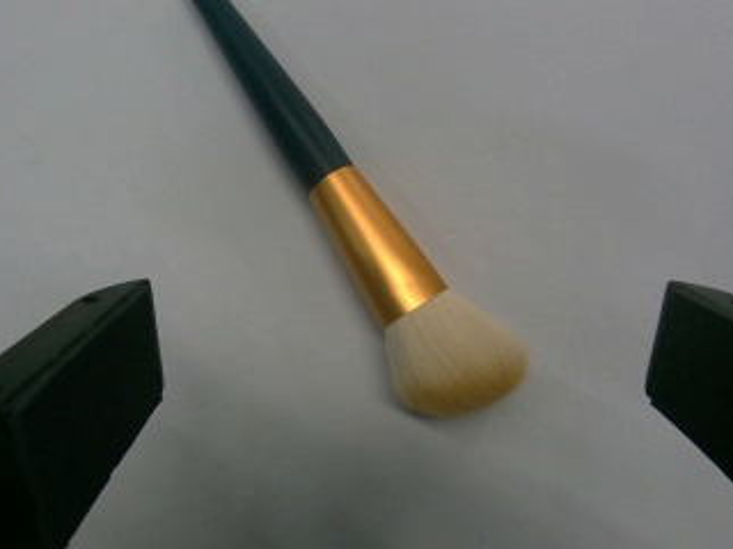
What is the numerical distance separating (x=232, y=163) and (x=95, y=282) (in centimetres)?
5.8

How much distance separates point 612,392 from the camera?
0.485 feet

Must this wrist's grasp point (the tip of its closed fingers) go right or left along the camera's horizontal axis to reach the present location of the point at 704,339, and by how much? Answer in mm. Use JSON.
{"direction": "right", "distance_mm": 48}

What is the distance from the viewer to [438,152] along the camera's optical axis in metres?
0.162

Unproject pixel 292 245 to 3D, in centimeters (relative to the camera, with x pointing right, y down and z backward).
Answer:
(-2.4, -0.9, -15.8)

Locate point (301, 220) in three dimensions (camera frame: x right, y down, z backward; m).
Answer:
(-0.021, -0.017, -0.159)

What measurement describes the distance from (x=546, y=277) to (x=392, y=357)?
0.182 feet

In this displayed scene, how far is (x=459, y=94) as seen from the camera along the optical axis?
16.5 centimetres

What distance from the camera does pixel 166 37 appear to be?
0.562 feet

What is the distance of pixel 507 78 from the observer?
16.6cm

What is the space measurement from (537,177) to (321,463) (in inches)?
4.36

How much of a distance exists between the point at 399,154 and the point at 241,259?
61 mm

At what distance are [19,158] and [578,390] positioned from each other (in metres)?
0.195

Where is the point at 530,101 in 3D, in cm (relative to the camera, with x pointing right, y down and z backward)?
(5.4, -5.7, -16.4)

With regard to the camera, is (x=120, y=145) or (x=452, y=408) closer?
(x=452, y=408)

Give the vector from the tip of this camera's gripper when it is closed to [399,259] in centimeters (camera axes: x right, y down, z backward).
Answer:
(0.3, -1.1, -2.7)

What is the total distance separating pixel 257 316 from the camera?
0.505 feet

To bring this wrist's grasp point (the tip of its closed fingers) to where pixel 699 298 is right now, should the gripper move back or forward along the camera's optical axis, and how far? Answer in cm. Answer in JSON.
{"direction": "back", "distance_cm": 3.1}

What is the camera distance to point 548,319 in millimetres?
152

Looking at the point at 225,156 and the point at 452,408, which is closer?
the point at 452,408

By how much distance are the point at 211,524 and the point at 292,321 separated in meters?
0.064

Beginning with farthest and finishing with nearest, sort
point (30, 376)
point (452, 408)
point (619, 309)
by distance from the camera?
point (619, 309)
point (452, 408)
point (30, 376)

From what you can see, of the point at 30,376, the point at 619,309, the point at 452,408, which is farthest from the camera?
the point at 619,309

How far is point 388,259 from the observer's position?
0.140m

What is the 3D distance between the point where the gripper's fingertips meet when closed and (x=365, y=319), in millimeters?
42

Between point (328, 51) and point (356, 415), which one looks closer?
point (356, 415)

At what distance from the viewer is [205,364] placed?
0.152 metres
